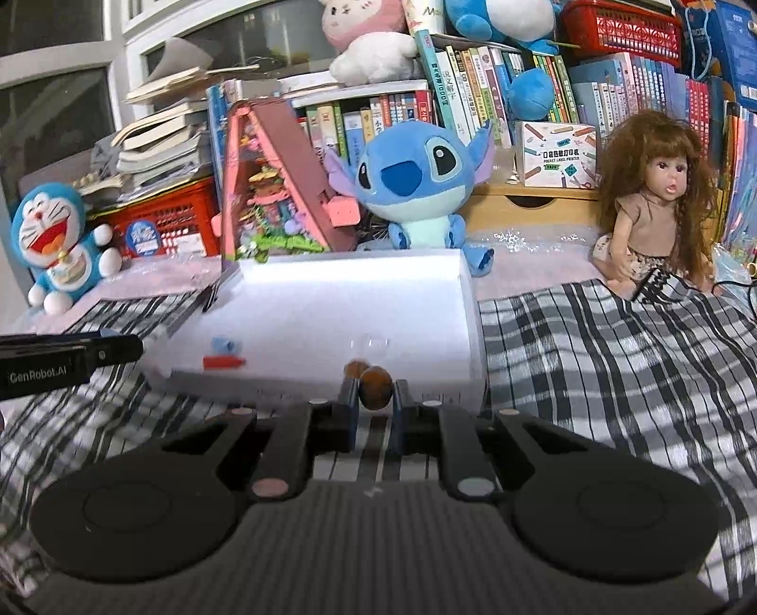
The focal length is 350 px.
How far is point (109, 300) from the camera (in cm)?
46.3
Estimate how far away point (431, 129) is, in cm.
36.2
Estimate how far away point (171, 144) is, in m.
0.455
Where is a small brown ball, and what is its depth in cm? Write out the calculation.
Position in the image: (374, 389)
Opposite edges: (374, 410), (377, 366)
Apparent size = √((377 − 374)² + (410 − 366)²) = 44 px
True size ≈ 1.7 cm
Depth = focal length × true size / apparent size = 350 × 1.7 / 44 = 13.5 cm
